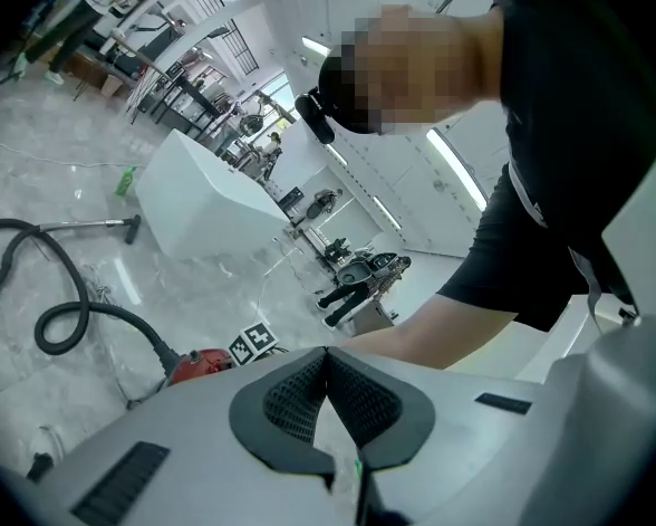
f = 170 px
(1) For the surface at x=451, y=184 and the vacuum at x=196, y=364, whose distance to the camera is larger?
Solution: Farther: the surface at x=451, y=184
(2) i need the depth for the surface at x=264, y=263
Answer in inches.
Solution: Maybe 82.8 inches.
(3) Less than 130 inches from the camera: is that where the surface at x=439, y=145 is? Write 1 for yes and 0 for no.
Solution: 1
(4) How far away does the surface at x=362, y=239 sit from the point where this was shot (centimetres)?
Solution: That's 574.1 centimetres.
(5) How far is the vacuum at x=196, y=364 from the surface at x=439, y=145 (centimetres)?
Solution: Roughly 263.9 centimetres.
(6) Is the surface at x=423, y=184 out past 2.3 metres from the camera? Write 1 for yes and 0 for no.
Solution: 1
